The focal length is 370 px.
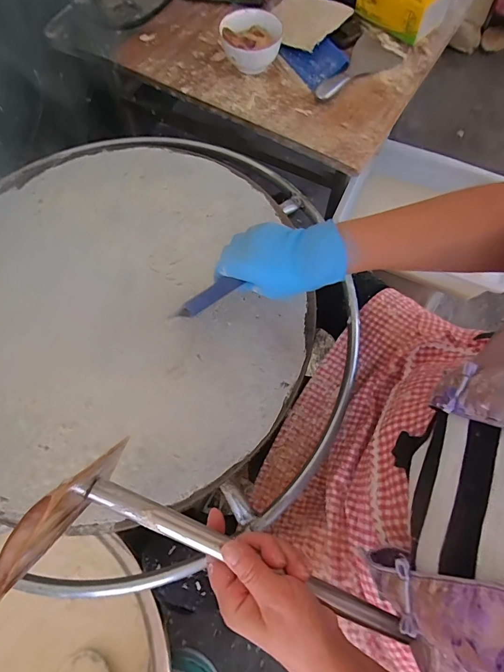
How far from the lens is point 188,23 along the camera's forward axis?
0.82m

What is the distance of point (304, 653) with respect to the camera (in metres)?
0.26

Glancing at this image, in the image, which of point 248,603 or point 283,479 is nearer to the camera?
point 248,603

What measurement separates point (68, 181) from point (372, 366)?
1.922 feet

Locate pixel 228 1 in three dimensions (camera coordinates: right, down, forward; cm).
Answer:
(-5.1, -73.9, 81.8)

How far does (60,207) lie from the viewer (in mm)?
610

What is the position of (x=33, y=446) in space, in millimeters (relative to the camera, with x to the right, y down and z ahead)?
(-271, 137, 467)

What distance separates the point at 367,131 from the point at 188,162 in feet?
1.08

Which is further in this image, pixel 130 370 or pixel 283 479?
pixel 283 479

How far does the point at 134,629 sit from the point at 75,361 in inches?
20.56

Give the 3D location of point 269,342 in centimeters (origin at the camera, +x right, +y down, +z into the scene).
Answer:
(2.4, 0.9, 50.7)

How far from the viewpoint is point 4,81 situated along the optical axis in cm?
92.0

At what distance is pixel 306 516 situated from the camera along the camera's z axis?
0.52 m

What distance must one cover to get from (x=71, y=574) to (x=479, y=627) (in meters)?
0.74

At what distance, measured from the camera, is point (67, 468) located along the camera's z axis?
1.501 feet

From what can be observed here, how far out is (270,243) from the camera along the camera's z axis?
0.39 metres

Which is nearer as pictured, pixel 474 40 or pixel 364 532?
pixel 364 532

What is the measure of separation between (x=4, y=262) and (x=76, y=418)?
0.28 m

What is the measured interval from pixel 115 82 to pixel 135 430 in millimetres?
1002

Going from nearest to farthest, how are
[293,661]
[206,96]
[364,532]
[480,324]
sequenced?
[293,661] → [364,532] → [206,96] → [480,324]

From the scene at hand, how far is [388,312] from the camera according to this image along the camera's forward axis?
1.965ft

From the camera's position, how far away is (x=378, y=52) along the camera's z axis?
0.75 metres

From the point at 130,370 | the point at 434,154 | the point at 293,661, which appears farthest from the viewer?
the point at 434,154
